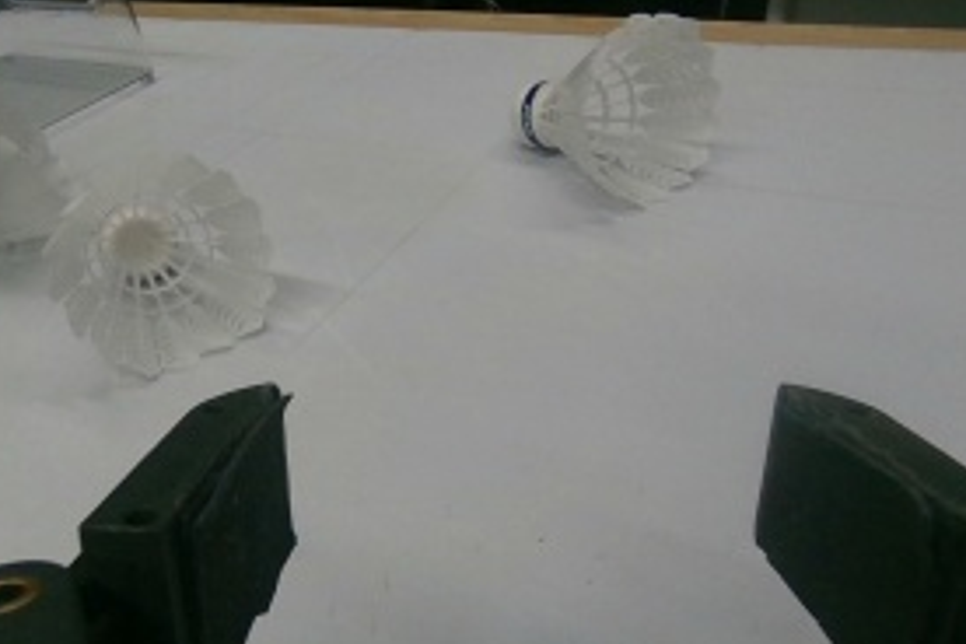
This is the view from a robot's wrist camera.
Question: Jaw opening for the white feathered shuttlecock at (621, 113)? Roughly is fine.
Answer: 58 mm

